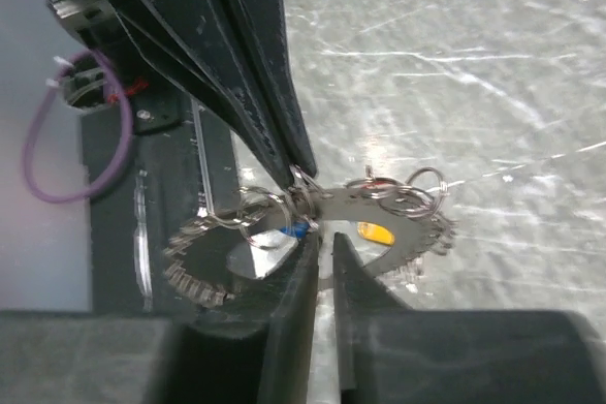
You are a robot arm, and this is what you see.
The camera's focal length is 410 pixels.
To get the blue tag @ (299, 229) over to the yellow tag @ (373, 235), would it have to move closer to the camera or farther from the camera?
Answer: farther
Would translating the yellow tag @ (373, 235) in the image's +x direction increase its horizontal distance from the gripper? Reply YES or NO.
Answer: YES
